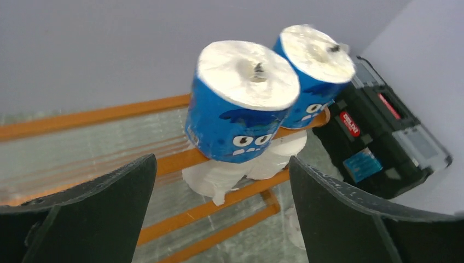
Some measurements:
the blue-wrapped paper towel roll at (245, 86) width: 10.0 cm
